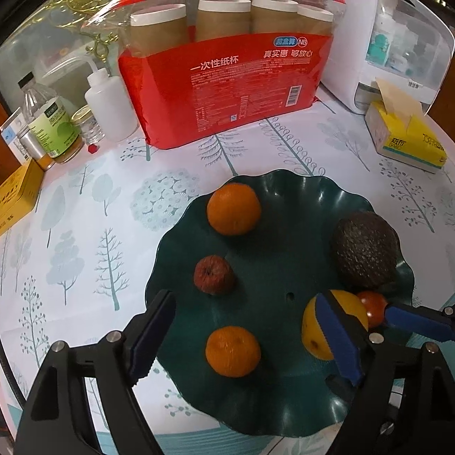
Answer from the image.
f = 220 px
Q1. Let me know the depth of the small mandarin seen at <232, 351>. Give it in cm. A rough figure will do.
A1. That's 13 centimetres.

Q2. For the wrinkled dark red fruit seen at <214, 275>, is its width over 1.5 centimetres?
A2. Yes.

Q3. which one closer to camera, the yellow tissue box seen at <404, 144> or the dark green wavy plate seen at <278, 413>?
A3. Pretty sure it's the dark green wavy plate.

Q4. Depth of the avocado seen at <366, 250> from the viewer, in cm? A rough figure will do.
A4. Roughly 14 centimetres from the viewpoint.

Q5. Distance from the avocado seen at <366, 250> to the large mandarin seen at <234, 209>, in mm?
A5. Roughly 108 millimetres.

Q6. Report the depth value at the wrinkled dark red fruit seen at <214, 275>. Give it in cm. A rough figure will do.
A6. The wrinkled dark red fruit seen at <214, 275> sits about 16 centimetres away.

